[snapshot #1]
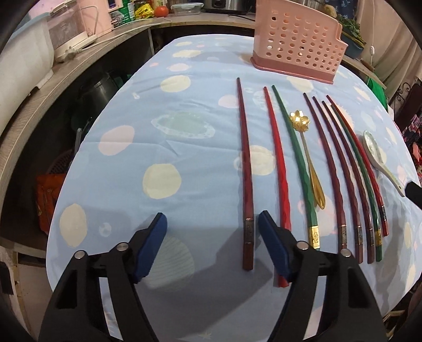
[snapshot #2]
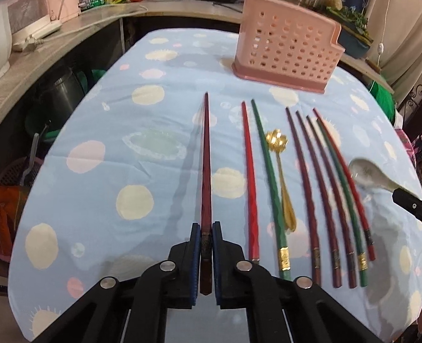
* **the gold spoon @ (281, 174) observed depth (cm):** 20
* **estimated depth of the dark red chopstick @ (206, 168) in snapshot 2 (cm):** 18
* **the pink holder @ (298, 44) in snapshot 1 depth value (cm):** 18
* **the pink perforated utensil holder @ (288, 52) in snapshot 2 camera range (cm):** 25
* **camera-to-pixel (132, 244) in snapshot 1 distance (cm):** 7
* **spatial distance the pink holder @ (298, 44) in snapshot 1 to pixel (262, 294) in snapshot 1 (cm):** 34
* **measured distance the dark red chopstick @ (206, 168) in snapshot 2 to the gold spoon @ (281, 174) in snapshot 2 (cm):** 8
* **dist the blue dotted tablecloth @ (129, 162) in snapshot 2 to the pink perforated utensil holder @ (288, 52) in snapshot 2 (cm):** 28
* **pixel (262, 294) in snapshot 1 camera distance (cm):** 9
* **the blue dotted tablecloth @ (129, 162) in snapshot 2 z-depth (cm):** 18
